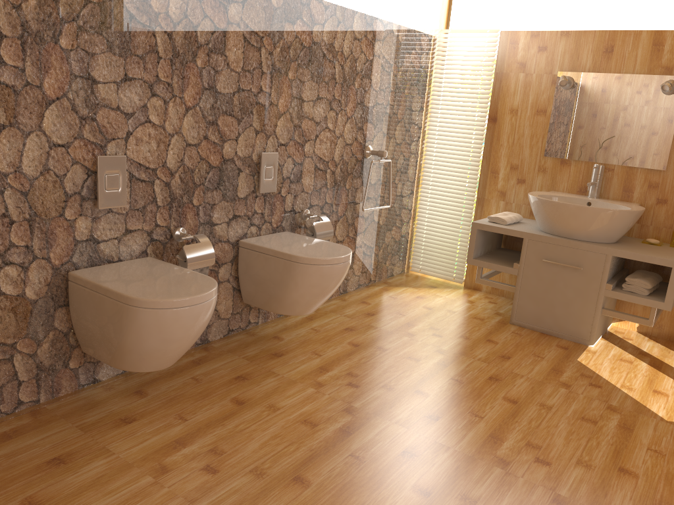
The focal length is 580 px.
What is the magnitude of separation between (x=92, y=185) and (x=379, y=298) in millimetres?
2088

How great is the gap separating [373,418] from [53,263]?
52.6 inches

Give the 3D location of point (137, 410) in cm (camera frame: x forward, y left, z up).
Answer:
(222, 76, -60)

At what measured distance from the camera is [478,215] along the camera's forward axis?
4.07 m

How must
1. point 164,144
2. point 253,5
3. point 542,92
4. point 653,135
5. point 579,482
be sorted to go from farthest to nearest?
point 542,92 → point 653,135 → point 253,5 → point 164,144 → point 579,482

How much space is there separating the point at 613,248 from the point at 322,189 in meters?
1.62

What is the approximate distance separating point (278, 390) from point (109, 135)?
1221mm

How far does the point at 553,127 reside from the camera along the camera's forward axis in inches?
145

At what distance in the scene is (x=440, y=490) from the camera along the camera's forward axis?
6.25 feet

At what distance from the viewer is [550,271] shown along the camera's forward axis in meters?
3.34

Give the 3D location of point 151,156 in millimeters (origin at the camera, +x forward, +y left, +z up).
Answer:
(2350, 746, 386)

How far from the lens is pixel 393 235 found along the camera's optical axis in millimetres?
4139

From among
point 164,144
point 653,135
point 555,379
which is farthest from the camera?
point 653,135

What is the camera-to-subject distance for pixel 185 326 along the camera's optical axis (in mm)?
2026

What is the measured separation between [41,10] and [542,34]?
9.52 feet

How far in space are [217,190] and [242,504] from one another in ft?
4.64

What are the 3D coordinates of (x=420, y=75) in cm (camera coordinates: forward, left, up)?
(398, -57, 120)

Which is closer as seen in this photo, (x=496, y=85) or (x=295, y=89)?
(x=295, y=89)

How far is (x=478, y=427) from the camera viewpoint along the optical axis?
91.0 inches

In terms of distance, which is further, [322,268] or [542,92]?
[542,92]

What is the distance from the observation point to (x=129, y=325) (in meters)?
1.98

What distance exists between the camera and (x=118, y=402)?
2.27 meters

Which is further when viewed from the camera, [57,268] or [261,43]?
[261,43]
